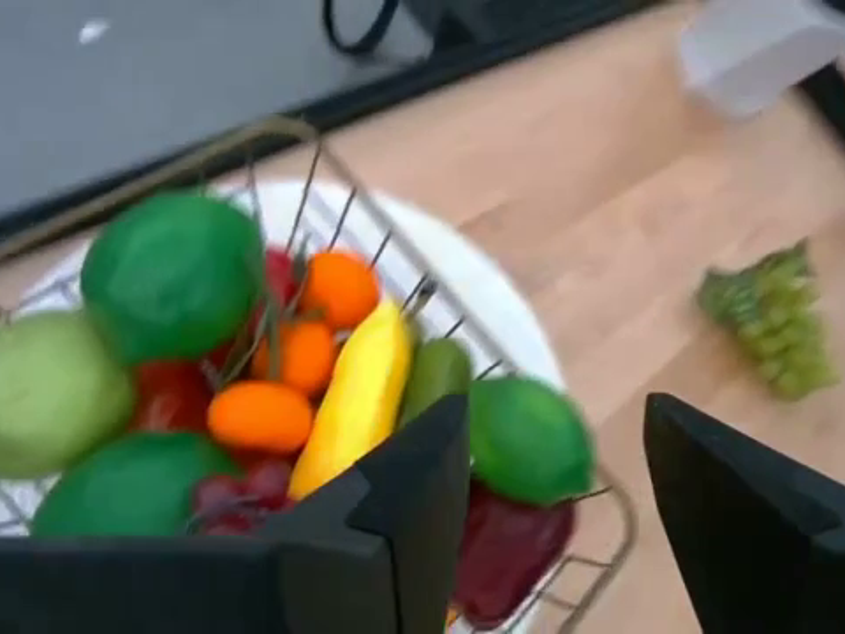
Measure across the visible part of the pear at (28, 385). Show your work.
Real size: about 6.3 cm
Edges: (11, 322), (52, 472)
Size in pixels = sqrt((52 - 11)^2 + (472 - 322)^2) = 156 px
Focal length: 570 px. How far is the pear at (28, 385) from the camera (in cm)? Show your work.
Depth = focal length * real size / size in pixels = 570 * 6.3 / 156 = 23.0 cm
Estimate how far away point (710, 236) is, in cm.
54.2
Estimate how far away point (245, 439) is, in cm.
24.4
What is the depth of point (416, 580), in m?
0.069
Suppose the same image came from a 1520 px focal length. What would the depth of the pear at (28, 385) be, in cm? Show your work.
Depth = focal length * real size / size in pixels = 1520 * 6.3 / 156 = 61.4 cm
